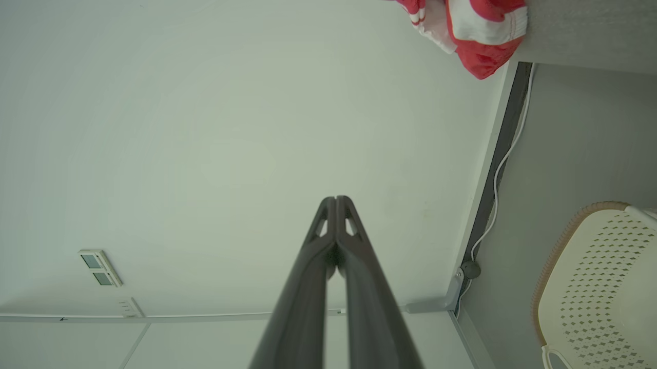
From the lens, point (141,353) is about 0.769m away.
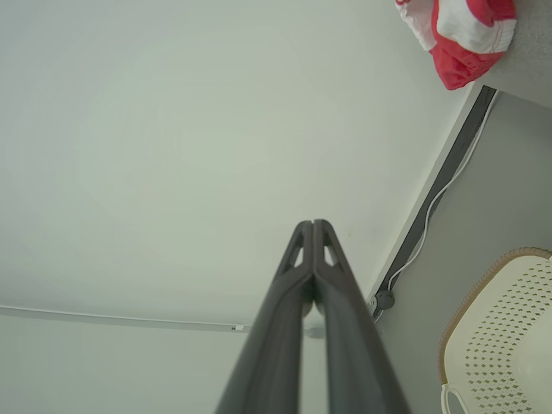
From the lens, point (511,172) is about 0.486m away.
